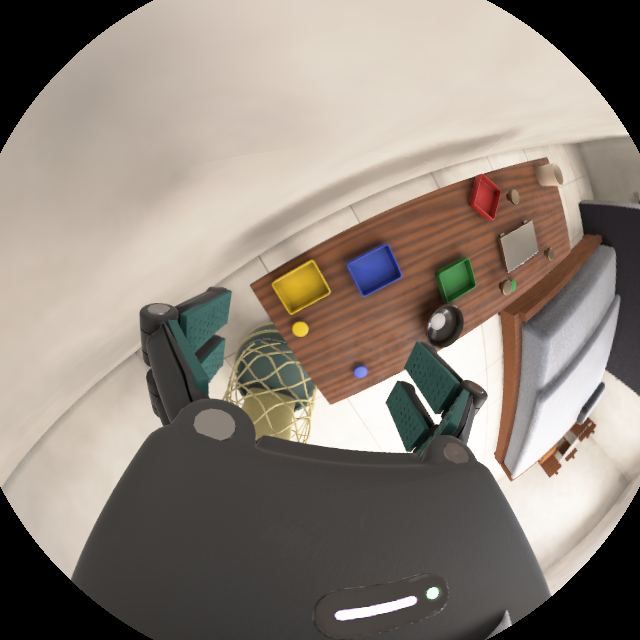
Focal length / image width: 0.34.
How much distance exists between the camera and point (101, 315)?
0.818 feet

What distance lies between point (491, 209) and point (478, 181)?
8.4 centimetres

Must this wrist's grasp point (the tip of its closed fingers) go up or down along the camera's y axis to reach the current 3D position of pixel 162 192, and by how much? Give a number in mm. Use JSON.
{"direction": "up", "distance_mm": 134}

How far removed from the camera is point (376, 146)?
0.979 feet

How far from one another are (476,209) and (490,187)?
0.327 feet

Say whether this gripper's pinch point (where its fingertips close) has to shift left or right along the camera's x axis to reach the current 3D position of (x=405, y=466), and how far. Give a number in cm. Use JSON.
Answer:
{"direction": "right", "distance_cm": 1.9}

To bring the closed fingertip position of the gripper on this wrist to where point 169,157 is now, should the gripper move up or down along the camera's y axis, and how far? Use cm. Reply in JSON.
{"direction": "up", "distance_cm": 13.9}

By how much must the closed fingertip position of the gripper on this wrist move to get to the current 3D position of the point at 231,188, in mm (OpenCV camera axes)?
(-108, -184, 92)

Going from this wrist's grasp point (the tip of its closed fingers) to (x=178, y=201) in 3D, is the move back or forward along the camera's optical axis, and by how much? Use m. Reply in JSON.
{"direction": "forward", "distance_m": 0.040}

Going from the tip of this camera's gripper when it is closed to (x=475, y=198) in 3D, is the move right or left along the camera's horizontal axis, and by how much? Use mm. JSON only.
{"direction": "right", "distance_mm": 365}

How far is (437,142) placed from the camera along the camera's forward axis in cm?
37.3

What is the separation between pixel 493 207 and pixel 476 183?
7.9 cm

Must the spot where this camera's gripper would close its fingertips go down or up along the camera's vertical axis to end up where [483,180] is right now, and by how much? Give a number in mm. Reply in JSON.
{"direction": "up", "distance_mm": 373}

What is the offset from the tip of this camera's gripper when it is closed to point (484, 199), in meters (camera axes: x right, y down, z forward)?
(0.418, -0.326, 0.251)

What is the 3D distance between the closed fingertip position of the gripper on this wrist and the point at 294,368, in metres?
1.105

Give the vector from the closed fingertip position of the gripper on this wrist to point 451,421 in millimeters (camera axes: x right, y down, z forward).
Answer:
(43, 11, -73)

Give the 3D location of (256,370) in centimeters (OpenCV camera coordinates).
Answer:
(-36.7, 29.2, 119.7)

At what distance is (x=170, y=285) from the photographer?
472 millimetres

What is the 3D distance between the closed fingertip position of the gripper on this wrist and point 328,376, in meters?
0.425

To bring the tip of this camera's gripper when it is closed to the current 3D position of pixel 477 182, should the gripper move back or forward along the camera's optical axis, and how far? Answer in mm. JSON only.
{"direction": "forward", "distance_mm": 225}
